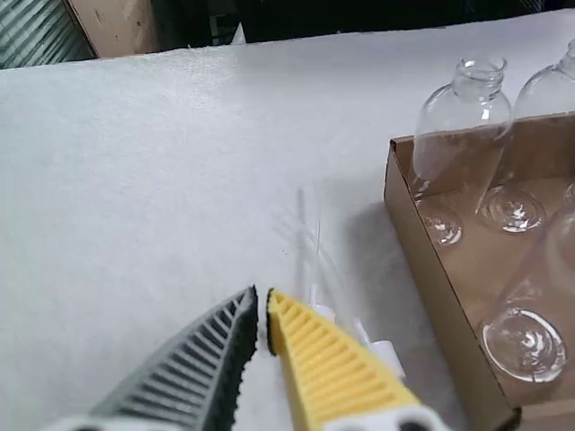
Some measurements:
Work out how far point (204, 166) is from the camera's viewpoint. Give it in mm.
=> about 299 mm
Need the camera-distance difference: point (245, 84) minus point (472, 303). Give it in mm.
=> about 154 mm
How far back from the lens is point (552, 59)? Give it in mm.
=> about 348 mm
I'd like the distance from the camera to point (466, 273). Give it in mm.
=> about 223 mm
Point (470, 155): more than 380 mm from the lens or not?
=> no
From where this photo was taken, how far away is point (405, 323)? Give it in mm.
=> about 210 mm
